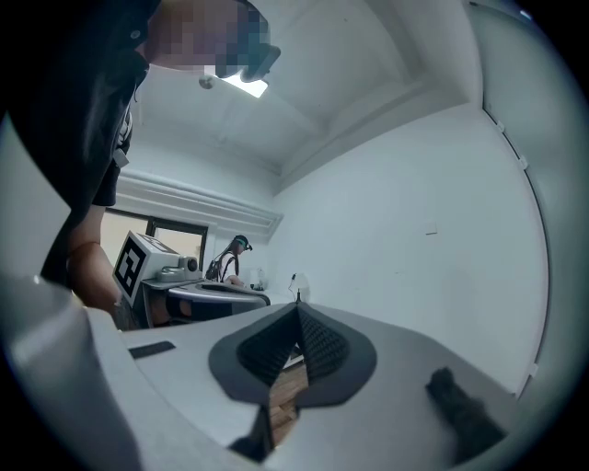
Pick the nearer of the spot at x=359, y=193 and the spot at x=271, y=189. the spot at x=359, y=193
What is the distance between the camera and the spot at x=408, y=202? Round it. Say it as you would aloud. ninety-seven centimetres
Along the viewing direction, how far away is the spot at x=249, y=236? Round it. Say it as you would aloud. two hundred fifty-two centimetres
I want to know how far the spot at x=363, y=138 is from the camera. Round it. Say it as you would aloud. one hundred fifty-four centimetres
